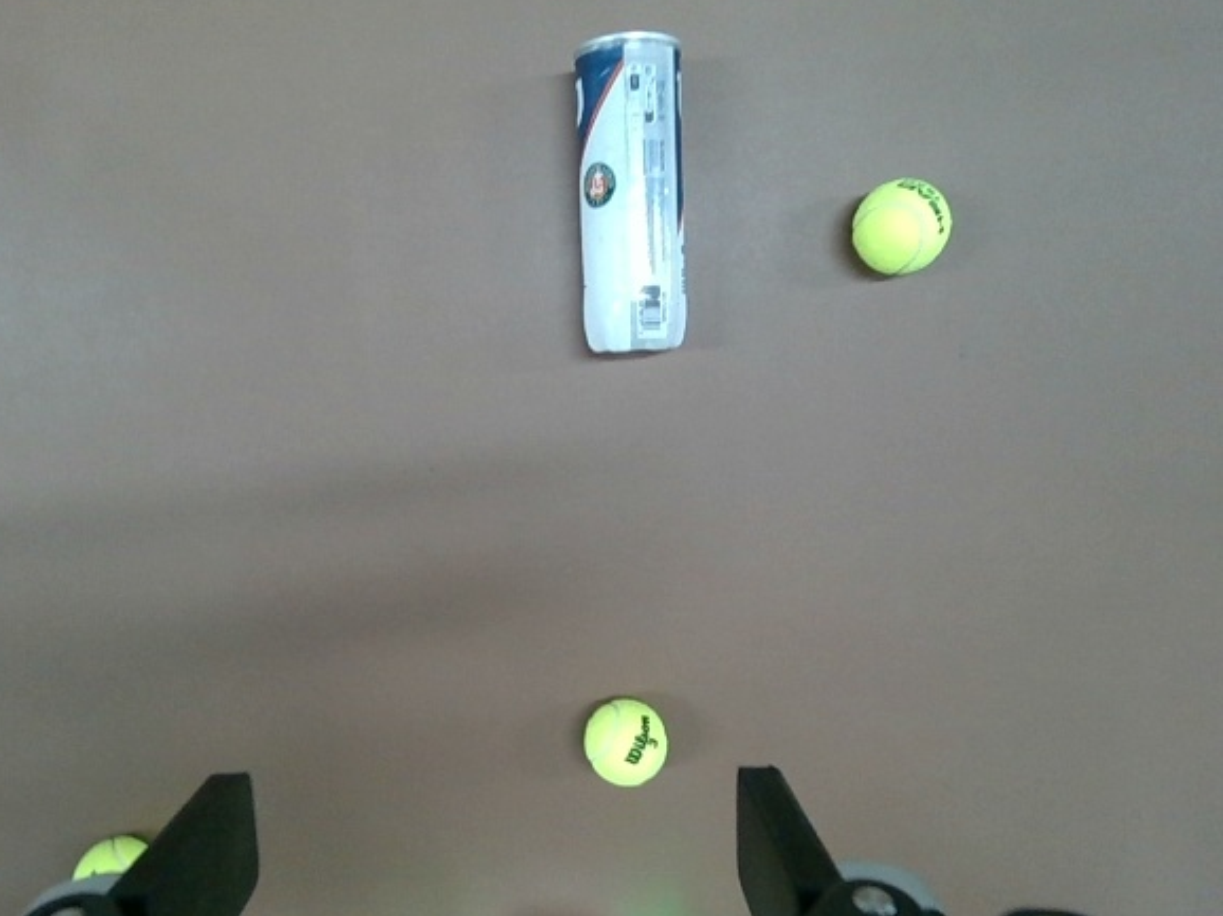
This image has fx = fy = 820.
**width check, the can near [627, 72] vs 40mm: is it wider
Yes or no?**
Yes.

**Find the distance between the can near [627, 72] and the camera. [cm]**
The camera is 54.5cm from the can near [627, 72].

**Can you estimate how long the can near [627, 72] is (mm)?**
About 209mm.

